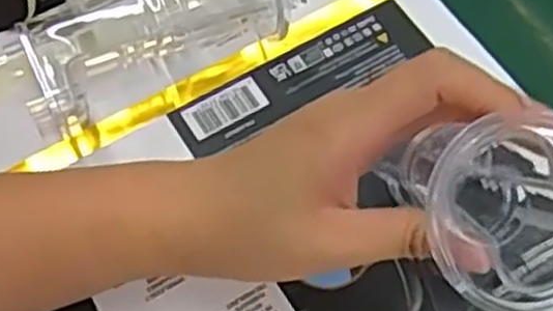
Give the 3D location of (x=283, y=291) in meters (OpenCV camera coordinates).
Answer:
(0.003, 0.064, 0.382)

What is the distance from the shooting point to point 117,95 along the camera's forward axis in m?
0.433

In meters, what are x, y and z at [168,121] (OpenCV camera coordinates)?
(-0.056, -0.017, 0.423)

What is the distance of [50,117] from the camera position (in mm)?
408

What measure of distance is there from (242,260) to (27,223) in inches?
3.35

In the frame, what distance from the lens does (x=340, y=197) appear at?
0.288 m

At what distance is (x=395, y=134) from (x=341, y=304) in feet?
0.410

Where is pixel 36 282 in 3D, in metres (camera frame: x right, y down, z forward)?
(-0.096, 0.051, 0.326)

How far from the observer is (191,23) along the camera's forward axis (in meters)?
0.404

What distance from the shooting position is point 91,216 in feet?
1.021

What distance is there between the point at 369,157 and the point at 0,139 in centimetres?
21.5

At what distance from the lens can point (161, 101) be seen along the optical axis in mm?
447

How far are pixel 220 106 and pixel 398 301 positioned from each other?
13.6 cm

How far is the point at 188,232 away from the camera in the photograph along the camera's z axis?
0.304 metres

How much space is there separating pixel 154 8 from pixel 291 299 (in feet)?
0.486

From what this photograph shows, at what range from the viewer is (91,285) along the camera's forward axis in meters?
0.335

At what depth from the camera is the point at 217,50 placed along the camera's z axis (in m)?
0.440
